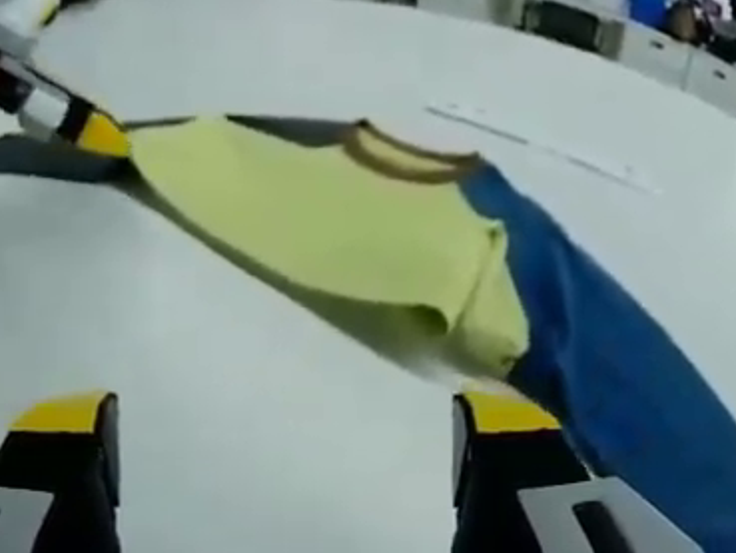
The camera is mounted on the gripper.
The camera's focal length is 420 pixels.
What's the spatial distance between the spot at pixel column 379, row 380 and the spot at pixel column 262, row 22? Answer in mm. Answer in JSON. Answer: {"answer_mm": 819}
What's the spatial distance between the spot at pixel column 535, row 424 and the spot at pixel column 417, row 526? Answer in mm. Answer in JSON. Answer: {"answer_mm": 105}
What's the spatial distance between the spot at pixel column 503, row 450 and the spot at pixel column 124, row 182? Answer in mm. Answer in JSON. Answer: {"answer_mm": 364}
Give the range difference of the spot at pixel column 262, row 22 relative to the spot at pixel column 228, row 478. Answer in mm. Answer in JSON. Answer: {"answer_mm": 578}
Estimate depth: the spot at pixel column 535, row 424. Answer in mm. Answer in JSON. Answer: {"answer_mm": 97}
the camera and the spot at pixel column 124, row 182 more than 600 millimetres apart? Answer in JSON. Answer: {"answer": false}
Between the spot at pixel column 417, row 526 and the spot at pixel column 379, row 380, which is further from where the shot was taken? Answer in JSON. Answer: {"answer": "spot at pixel column 379, row 380"}
